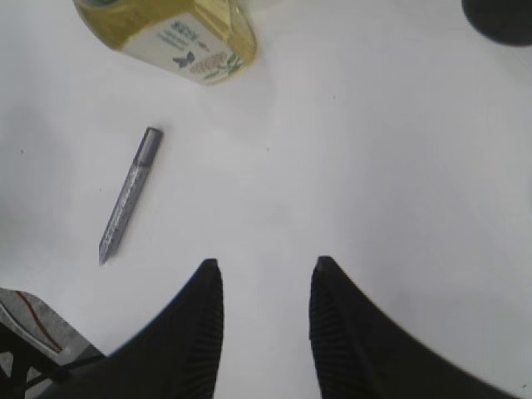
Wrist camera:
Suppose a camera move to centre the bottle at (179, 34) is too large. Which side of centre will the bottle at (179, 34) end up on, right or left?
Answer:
right
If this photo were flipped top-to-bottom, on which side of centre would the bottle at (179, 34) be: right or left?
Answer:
left
